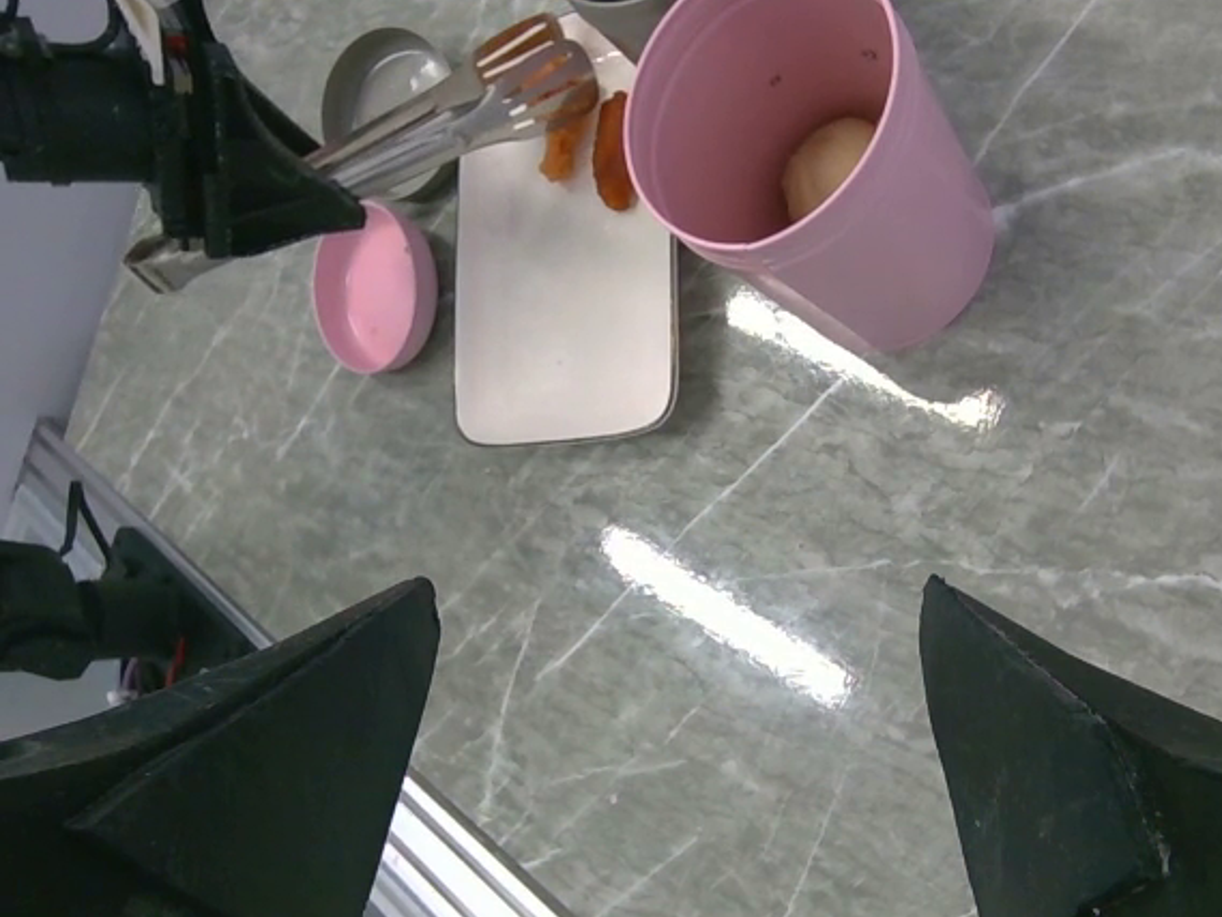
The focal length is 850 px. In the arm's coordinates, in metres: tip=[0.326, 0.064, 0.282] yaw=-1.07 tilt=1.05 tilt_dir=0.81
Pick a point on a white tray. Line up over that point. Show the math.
White tray: pixel (565, 290)
Going straight down, the gripper lands at: (983, 588)
Gap right in the picture ≈ -0.231 m
Gap up in the picture ≈ 0.176 m
Picture right, in the arm's axes = (cos(yaw), sin(yaw)) = (cos(-1.07), sin(-1.07)) = (0.480, -0.877)
Picture up, in the arm's axes = (-sin(yaw), cos(yaw)) = (0.877, 0.480)
Move = gap right · picture right + gap up · picture up = -0.231 · (0.480, -0.877) + 0.176 · (0.877, 0.480) = (0.043, 0.287) m
Goal = tip + move = (0.326, 0.064) + (0.043, 0.287) = (0.369, 0.351) m
Distance to move = √(0.043² + 0.287²) = 0.290 m
Lined up before the move (within 0.02 m)? 0.290 ≥ 0.02, so no
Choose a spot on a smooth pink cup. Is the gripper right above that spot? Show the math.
Smooth pink cup: pixel (746, 69)
Going straight down, the gripper lands at: (983, 588)
Gap right in the picture ≈ -0.065 m
Gap up in the picture ≈ 0.211 m
Picture right, in the arm's axes = (cos(yaw), sin(yaw)) = (cos(-1.07), sin(-1.07)) = (0.480, -0.877)
Picture up, in the arm's axes = (-sin(yaw), cos(yaw)) = (0.877, 0.480)
Move = gap right · picture right + gap up · picture up = -0.065 · (0.480, -0.877) + 0.211 · (0.877, 0.480) = (0.154, 0.158) m
Goal = tip + move = (0.326, 0.064) + (0.154, 0.158) = (0.480, 0.222) m
Distance to move = √(0.154² + 0.158²) = 0.221 m
Lined up (within 0.02 m)? 0.221 ≥ 0.02, so no
